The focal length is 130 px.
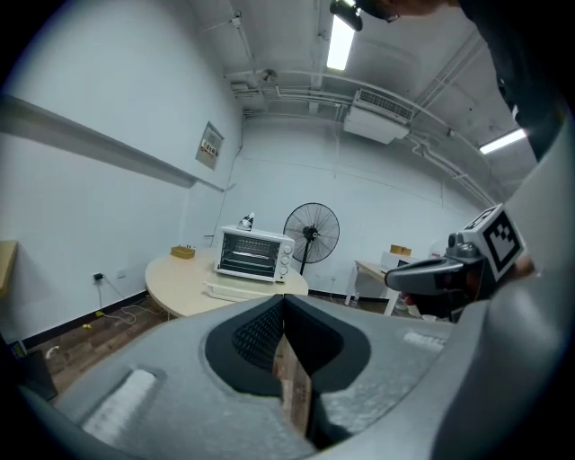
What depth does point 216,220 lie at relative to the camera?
2205 mm

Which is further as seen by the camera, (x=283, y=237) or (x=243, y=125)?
(x=243, y=125)

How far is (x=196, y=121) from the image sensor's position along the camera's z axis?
1172 millimetres

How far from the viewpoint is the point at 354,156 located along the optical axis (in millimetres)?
2077

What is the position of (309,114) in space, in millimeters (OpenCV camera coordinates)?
(482, -2094, 2051)

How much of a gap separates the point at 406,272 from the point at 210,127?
88.48 inches

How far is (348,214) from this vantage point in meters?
2.10

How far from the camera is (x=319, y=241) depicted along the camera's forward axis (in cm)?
172.5

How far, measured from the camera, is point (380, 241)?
2.05 meters

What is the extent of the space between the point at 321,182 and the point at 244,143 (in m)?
1.59

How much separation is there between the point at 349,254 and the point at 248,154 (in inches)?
98.41

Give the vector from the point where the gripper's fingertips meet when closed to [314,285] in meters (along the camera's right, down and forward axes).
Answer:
(0.509, 0.920, 2.048)

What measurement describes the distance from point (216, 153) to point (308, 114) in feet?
5.83

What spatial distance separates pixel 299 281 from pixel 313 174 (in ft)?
6.01

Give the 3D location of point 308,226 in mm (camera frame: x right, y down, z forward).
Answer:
(323, -12, 1716)

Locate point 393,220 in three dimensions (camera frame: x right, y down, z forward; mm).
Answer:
(1953, -128, 2029)

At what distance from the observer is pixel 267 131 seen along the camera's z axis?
2202mm

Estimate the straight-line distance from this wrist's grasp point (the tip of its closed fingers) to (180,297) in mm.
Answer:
560

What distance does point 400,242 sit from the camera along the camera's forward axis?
2018mm

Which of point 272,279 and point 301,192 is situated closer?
point 272,279

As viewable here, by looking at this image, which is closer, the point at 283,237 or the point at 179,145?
the point at 283,237

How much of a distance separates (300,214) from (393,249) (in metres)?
1.24

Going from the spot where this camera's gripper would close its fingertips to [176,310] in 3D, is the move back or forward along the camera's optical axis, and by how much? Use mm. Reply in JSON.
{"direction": "forward", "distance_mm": 240}

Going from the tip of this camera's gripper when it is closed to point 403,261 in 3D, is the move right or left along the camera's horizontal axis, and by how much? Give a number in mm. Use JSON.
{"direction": "right", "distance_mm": 1216}

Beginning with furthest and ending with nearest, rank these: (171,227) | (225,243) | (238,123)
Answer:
(238,123), (171,227), (225,243)

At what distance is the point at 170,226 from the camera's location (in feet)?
4.47

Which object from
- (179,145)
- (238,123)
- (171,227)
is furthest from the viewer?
(238,123)
